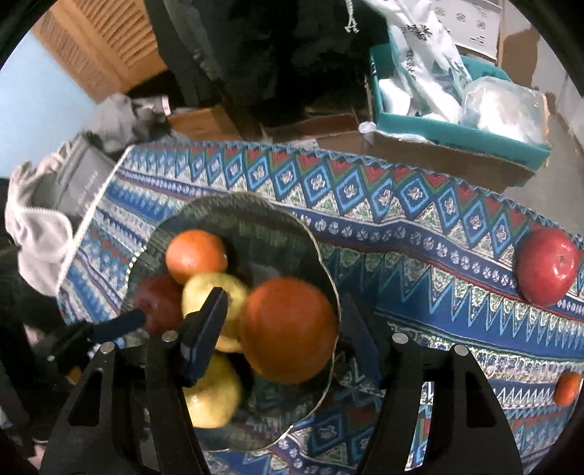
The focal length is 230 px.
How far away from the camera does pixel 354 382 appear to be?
132 mm

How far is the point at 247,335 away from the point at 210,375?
7.1 centimetres

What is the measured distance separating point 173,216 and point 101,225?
10.22 inches

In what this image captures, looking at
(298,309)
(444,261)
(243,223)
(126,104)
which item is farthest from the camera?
(126,104)

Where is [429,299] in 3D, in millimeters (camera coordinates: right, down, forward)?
(113, 48, 141)

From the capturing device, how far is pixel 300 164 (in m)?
0.235

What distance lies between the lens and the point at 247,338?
0.385 feet

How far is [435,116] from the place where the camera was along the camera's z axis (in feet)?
0.885

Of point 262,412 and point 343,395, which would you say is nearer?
point 343,395

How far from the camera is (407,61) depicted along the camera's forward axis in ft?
0.791

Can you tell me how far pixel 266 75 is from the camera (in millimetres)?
362

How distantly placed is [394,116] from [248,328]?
31.1 cm

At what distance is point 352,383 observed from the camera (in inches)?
5.20

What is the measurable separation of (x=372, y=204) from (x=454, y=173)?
0.251 metres

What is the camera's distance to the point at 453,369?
0.048 metres

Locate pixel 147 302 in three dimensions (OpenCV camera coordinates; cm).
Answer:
(-12.8, 6.3, 18.1)

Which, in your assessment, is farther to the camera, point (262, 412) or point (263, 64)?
point (263, 64)

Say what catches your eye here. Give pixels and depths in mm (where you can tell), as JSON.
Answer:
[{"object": "teal box", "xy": [456, 131], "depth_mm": 224}, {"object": "loose mandarin", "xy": [568, 389]}, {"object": "large orange", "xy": [288, 329], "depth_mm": 110}, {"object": "loose apple", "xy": [548, 270]}]
